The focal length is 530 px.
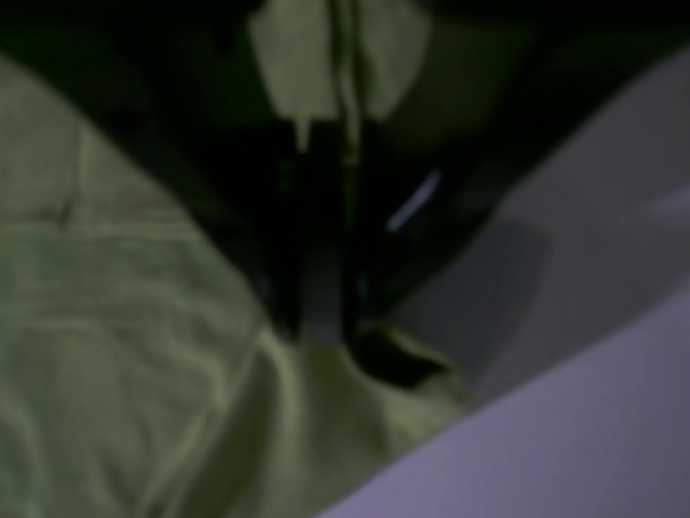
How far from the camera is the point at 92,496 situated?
0.640 feet

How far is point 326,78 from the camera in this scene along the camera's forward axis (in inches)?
6.74

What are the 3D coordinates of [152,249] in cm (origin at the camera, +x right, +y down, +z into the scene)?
(-7.4, -0.3, 19.8)

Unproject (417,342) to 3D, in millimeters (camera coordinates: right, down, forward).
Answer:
(22, 25, 153)

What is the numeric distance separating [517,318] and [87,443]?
0.533 ft

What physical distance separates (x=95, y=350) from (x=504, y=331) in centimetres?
15.3

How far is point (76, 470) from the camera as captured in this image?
0.655 feet

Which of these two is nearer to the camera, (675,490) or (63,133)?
(675,490)

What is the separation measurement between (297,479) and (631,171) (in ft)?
0.423

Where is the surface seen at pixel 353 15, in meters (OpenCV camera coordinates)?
(0.002, -0.078, 0.170)

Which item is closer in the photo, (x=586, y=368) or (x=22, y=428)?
(x=586, y=368)

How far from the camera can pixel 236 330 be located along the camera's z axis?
7.06 inches

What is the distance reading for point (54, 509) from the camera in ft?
0.659

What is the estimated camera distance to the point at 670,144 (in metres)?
0.134

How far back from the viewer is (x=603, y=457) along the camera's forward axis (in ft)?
0.440

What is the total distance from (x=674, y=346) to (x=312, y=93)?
0.410 feet

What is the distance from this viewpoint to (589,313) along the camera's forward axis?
137 mm

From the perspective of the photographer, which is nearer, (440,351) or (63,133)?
(440,351)

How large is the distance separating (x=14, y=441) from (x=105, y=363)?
0.171ft

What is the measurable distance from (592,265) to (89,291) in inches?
7.08

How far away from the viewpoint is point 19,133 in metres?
0.232
